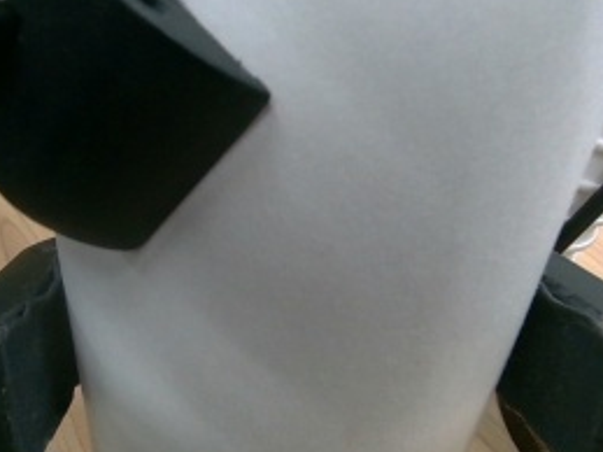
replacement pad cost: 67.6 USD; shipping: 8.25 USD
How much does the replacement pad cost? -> The replacement pad costs 67.6 USD.
How far is the surface at (499, 40) to the spot at pixel (306, 259) (millimeters)? No need to be exact. Don't use digits. -> twenty-five millimetres
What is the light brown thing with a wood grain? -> It is a wooden surface, such as a tabletop or floor.
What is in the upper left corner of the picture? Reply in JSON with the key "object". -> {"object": "smooth black blocky part with a rounded edge, exact identity unclear"}
Camera-to-spot at pixel (306, 259) range (millimeters)? No need to be exact. Don't use digits. -> fifty millimetres
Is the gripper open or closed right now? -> The gripper is open, with its two dark fingers spread wide apart.
I'm checking: the surface at (382, 408) further than 30 millimetres from the camera? Yes or no? -> yes
